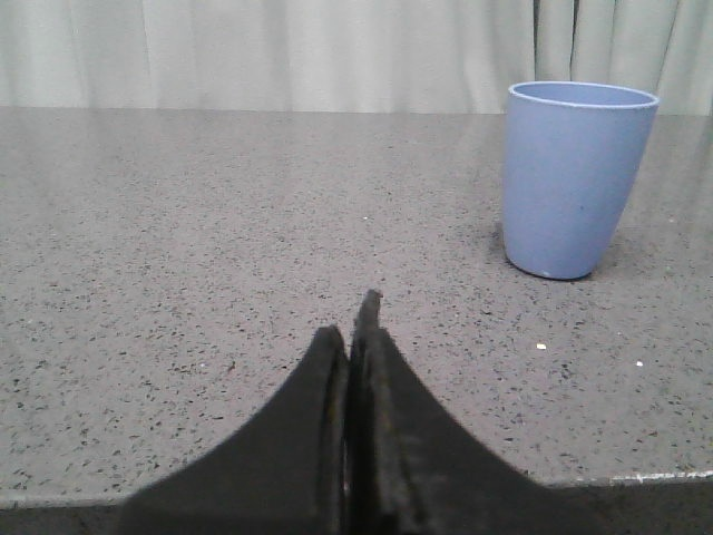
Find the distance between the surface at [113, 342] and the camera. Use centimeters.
26.3 centimeters

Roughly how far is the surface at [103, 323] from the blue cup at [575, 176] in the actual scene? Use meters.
0.256 meters

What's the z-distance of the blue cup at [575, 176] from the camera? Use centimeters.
29.2 centimeters

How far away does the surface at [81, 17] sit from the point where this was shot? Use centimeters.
70.3 centimeters

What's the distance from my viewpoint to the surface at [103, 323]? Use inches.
10.9 inches

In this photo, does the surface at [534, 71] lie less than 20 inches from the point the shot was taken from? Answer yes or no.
No

